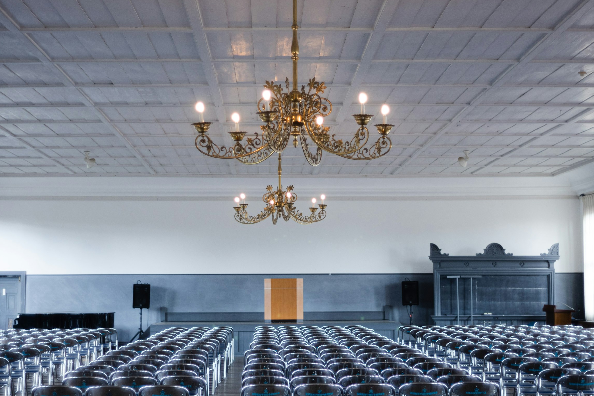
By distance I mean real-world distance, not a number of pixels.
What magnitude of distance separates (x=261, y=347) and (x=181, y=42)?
17.7ft

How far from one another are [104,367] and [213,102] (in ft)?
19.1

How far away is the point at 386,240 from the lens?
24.3m

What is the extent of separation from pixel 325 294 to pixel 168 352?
42.8 ft

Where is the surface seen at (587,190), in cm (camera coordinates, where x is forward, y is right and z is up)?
(2311, 964, 25)

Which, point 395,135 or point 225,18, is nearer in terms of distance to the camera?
point 225,18

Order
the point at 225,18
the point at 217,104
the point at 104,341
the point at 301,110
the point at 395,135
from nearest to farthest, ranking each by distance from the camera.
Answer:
1. the point at 301,110
2. the point at 225,18
3. the point at 217,104
4. the point at 395,135
5. the point at 104,341

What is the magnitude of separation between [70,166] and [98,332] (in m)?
5.73

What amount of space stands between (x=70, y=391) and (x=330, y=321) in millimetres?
16761

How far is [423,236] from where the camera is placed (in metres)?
24.3

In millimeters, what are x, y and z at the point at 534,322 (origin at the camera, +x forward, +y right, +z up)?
(22228, 7570, -3974)

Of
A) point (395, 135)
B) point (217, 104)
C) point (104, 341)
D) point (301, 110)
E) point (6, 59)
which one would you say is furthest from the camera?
point (104, 341)

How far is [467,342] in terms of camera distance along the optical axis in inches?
514

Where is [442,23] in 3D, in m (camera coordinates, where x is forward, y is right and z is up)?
(9.40, 1.96, 2.36)

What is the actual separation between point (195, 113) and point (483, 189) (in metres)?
13.0

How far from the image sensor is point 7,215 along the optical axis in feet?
77.6

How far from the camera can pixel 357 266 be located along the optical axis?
24215 mm

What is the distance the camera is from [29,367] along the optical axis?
12743 mm

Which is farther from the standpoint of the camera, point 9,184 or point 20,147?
point 9,184

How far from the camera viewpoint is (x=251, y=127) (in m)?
16.1

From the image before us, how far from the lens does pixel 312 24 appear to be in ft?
31.0

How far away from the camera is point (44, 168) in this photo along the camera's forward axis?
22086mm
